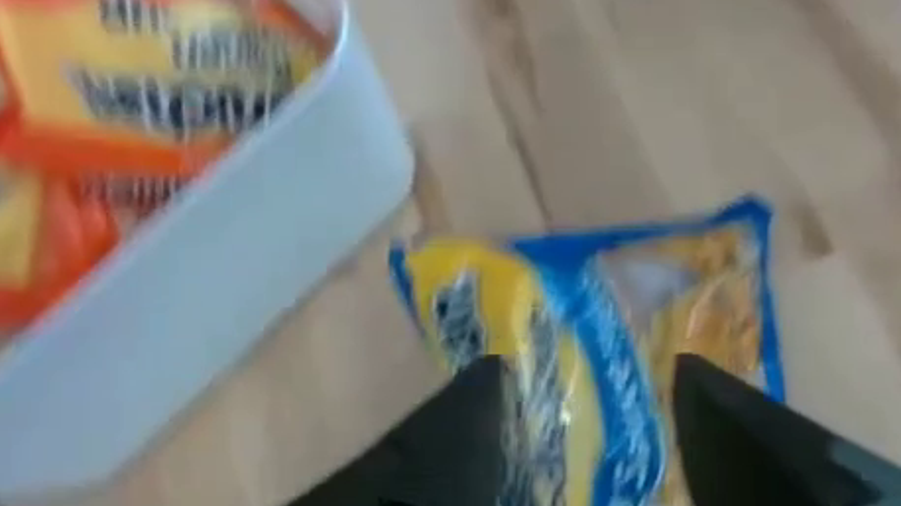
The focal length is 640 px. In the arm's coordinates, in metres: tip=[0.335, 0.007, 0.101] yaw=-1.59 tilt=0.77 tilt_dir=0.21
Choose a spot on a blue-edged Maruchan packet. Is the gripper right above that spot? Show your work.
Blue-edged Maruchan packet: pixel (595, 392)
Going straight down, the gripper lands at: (639, 448)
Gap right in the image ≈ -0.011 m
Gap up in the image ≈ 0.014 m
Image right, in the arm's axes = (cos(yaw), sin(yaw)) = (cos(-1.59), sin(-1.59)) = (-0.019, -1.000)
Image up, in the arm's axes = (-sin(yaw), cos(yaw)) = (1.000, -0.019)
Move = gap right · image right + gap up · image up = -0.011 · (-0.019, -1.000) + 0.014 · (1.000, -0.019) = (0.014, 0.011) m
Goal = tip + move = (0.335, 0.007) + (0.014, 0.011) = (0.349, 0.018) m
Length of the move = √(0.014² + 0.011²) = 0.018 m
Lined up (within 0.02 m)? 0.018 < 0.02, so yes
